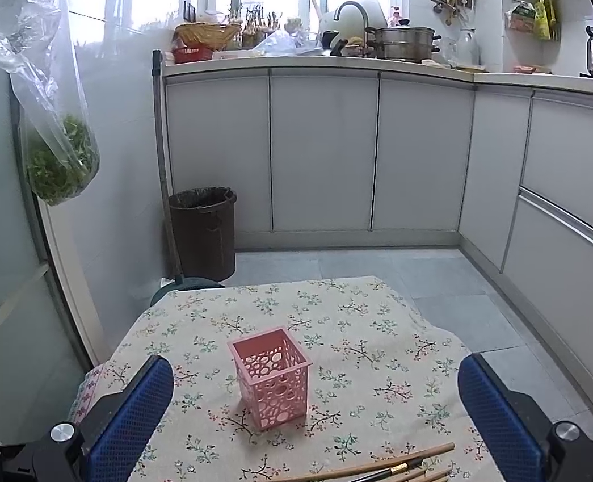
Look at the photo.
So how much further back is pixel (299, 143) than pixel (459, 441), then? (in centimeters) 93.0
I want the one farther from the camera, pixel (361, 122) or pixel (68, 290). pixel (361, 122)
Identify the one closer to the camera: pixel (522, 188) or pixel (53, 334). pixel (53, 334)
Quick check: how far is pixel (129, 241) from pixel (53, 334)? (in centimeters) 54.2
depth from camera for pixel (129, 241)
(in centimeters) 95.0
